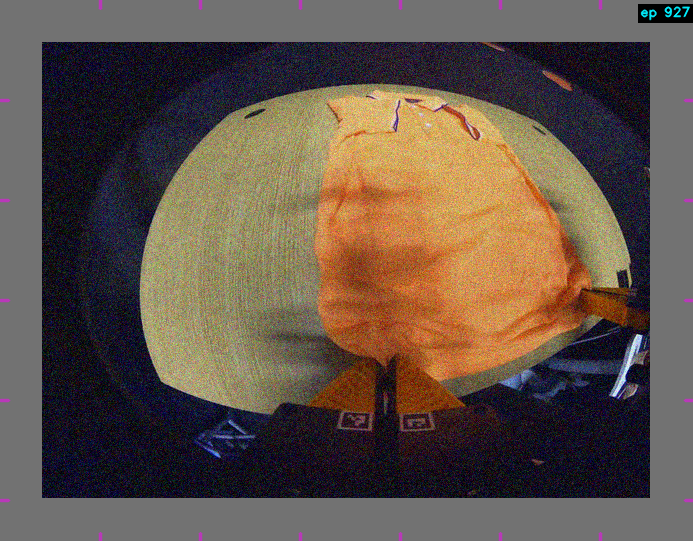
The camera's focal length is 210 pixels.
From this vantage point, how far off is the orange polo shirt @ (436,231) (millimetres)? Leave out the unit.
179
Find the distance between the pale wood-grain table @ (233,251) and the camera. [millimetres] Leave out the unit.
197
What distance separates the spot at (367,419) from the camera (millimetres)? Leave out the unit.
61
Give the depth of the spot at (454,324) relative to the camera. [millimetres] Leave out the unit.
153
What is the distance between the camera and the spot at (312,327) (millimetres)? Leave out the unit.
174
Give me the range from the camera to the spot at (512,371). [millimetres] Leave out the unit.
143
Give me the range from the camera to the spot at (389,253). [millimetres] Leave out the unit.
177
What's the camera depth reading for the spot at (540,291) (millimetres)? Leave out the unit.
147
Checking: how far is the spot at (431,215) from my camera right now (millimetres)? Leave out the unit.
185
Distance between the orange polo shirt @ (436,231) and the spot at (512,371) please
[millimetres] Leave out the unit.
205
